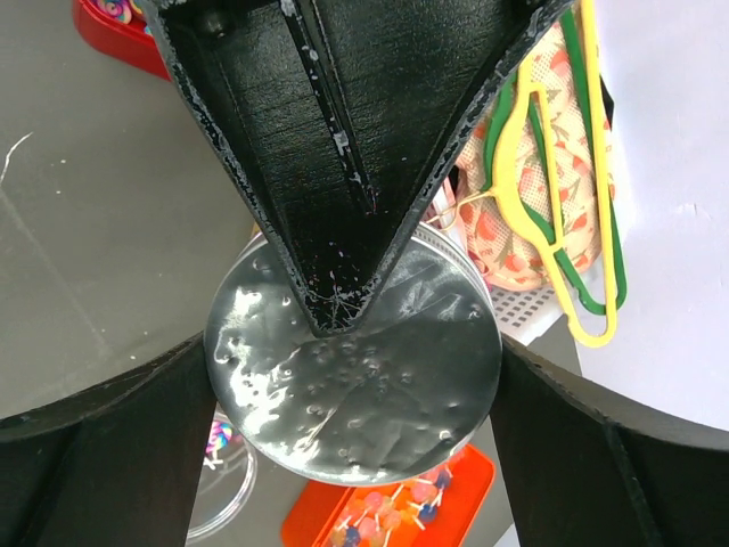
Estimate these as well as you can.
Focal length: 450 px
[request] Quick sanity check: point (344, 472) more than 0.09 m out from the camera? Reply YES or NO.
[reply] YES
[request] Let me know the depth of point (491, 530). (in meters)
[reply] 0.623 m
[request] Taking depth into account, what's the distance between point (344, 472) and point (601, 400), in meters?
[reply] 0.079 m
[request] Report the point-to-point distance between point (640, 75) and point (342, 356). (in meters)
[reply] 0.475 m
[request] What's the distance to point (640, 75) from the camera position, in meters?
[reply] 0.437 m
